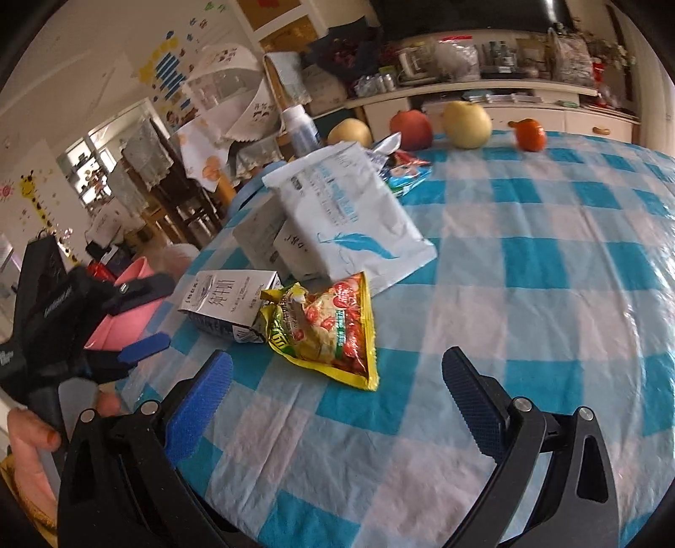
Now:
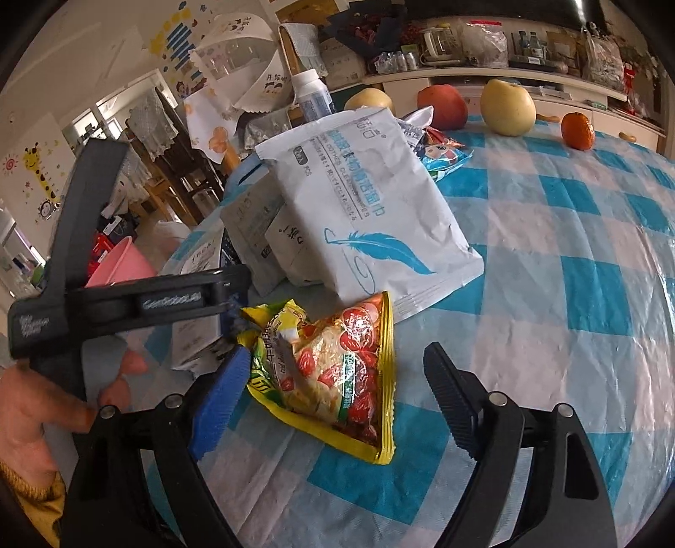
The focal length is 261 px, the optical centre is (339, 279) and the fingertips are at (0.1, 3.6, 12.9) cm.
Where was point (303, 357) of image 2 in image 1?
[309, 311]
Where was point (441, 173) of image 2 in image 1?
[407, 188]
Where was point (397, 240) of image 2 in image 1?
[368, 237]
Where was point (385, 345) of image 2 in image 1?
[365, 307]
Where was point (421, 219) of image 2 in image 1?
[383, 221]
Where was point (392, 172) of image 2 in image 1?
[362, 190]
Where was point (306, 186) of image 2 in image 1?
[302, 205]
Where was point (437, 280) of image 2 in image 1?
[400, 263]
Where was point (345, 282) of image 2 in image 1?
[334, 268]
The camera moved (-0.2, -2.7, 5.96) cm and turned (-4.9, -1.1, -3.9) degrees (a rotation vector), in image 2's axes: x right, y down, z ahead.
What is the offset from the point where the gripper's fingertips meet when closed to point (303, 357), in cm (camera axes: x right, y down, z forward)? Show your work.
Match in image 1: (309, 311)
Lens distortion: small
Corrected for the turn = (309, 311) rotated by (4.9, 1.1, 3.9) degrees = (313, 287)
Disparity in y = 287 − 357 = -70 px
Pixels from centre = 287 − 279 = 8 px
Depth = (focal length × move down − pixels from centre × move ahead) ÷ disparity = (261 × (-2.7) − 8 × 5.96) ÷ (-70) = (-704.7 − 47.68) ÷ (-70) = -752.38 ÷ (-70) = 10.7 cm
Right of the camera ≈ -1.6 cm
Down from the camera ≈ 3.4 cm
From the fingertips = (right, down, depth) − fingertips = (-1.6, 3.4, 10.7) − (0.1, 3.6, 12.9) = (-1.7, -0.2, -2.2) cm
Is that point where the fingertips would close? yes
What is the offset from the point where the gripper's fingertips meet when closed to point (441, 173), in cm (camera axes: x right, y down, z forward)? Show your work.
Match in image 1: (407, 188)
Lens distortion: too large to triangulate
Estimated depth ≈ 21.1 cm
Right of the camera ≈ 9.4 cm
Down from the camera ≈ -9.6 cm
From the fingertips = (right, down, depth) − fingertips = (9.4, -9.6, 21.1) − (0.1, 3.6, 12.9) = (9.3, -13.2, 8.2) cm
Is that point where the fingertips would close? no
